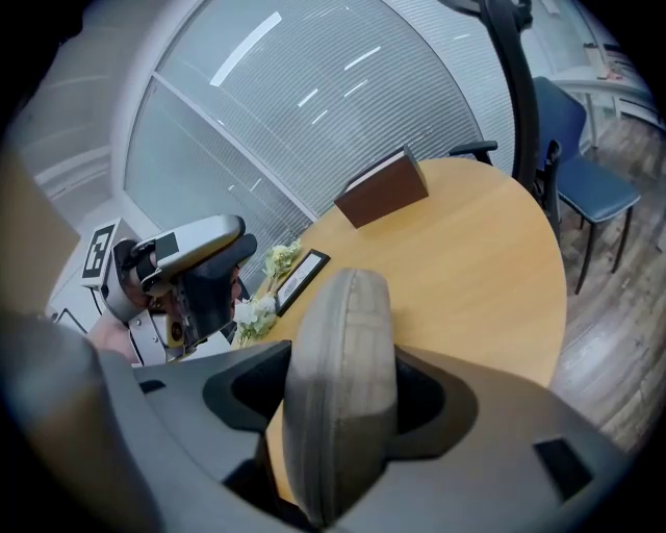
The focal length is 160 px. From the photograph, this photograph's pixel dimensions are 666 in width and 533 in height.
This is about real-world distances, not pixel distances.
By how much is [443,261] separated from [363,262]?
0.144 meters

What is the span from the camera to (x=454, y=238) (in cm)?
18.2

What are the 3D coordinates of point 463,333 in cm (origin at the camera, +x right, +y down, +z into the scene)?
(11.4, 6.0, 11.3)

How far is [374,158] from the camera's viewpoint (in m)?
0.682

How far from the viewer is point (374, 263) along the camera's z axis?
270 millimetres

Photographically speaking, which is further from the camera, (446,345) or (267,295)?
(267,295)

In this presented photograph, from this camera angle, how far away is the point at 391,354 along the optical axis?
0.071 metres

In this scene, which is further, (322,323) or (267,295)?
(267,295)

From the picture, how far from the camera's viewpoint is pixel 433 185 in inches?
11.51

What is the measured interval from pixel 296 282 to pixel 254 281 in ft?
3.392

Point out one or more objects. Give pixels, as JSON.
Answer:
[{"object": "glasses case", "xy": [337, 384]}]

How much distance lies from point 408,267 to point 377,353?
0.170 m

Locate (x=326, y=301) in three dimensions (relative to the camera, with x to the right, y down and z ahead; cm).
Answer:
(-0.6, 2.0, 9.0)

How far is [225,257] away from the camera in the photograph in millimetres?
155

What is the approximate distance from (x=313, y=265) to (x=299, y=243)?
8.71 inches

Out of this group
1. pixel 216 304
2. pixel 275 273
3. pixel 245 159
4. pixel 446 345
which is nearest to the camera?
pixel 446 345

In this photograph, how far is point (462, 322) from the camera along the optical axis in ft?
0.393

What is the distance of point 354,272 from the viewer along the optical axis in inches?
3.87
